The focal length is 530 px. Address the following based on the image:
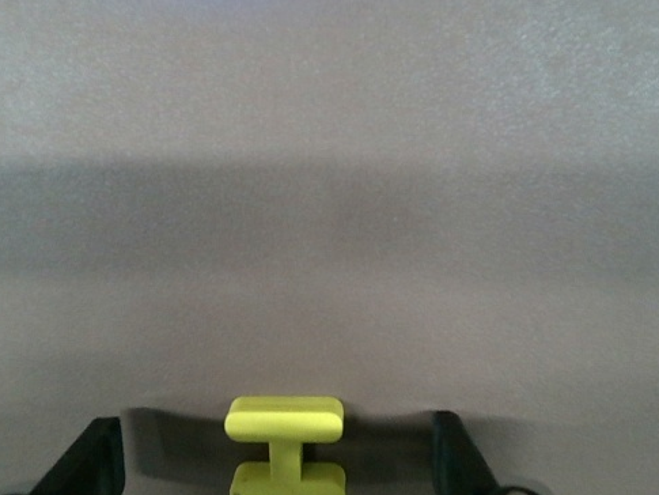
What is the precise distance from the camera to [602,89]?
0.127m

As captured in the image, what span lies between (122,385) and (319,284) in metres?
0.064

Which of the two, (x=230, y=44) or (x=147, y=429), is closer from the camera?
(x=230, y=44)

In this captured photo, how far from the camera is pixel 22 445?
0.153 meters

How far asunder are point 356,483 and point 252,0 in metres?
0.132

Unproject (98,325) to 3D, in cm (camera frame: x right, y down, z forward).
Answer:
(-6.4, 2.2, 14.5)

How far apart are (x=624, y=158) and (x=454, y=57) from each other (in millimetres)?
49

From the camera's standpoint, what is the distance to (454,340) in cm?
14.1

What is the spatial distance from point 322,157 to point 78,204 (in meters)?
0.067

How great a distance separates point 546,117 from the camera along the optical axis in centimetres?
12.9

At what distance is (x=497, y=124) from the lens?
0.130 metres

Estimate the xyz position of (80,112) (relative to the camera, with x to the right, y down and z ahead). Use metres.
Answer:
(-0.065, -0.035, 0.134)

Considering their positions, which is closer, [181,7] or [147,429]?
[181,7]

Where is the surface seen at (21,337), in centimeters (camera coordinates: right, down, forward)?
(-8.8, 2.6, 14.6)

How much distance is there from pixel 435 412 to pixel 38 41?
0.144 meters

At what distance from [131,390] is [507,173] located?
0.118m

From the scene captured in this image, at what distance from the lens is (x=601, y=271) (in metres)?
0.136

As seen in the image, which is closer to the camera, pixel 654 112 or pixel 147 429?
pixel 654 112

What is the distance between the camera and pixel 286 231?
137 mm

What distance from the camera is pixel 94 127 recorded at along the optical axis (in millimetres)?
134

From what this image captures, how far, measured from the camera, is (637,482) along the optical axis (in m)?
0.146
